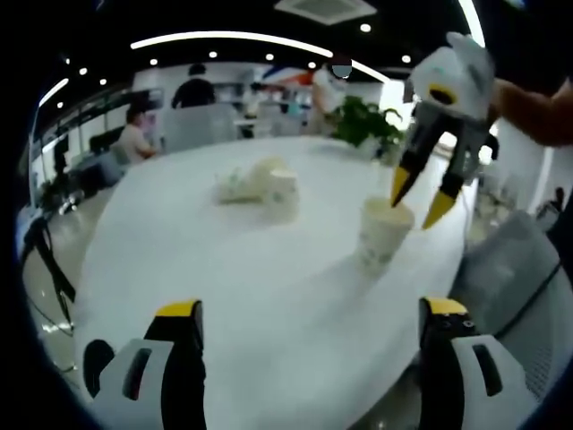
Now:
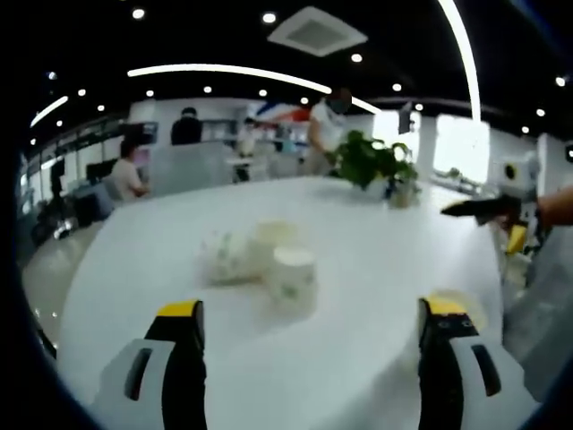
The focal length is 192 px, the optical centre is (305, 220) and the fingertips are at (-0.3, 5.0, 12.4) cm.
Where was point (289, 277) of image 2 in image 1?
[279, 188]
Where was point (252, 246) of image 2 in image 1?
[256, 172]
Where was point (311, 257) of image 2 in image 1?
[296, 175]
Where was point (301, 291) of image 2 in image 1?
[287, 198]
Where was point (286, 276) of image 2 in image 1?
[276, 187]
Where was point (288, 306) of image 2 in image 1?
[278, 211]
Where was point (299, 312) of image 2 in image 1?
[285, 217]
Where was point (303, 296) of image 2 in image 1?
[289, 202]
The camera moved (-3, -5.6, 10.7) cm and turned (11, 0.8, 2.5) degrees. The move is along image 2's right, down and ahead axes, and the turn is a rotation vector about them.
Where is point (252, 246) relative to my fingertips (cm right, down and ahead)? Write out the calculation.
In image 1: (256, 172)
Lens distortion: too large to triangulate
Depth by eye ≈ 25.7 cm
Right of the camera ≈ -7.3 cm
Down from the camera ≈ 3.7 cm
From the fingertips = (right, down, depth) - fingertips = (-7.3, 3.7, 25.7) - (-0.3, 5.0, 12.4) = (-7.0, -1.3, 13.3) cm
Would the fingertips close on that exact spot? no
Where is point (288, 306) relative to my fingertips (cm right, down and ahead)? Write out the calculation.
In image 1: (278, 211)
Lens distortion: too large to triangulate
Depth by eye ≈ 22.0 cm
Right of the camera ≈ -2.1 cm
Down from the camera ≈ 10.8 cm
From the fingertips = (right, down, depth) - fingertips = (-2.1, 10.8, 22.0) - (-0.3, 5.0, 12.4) = (-1.8, 5.8, 9.6) cm
Would the fingertips close on that exact spot? no
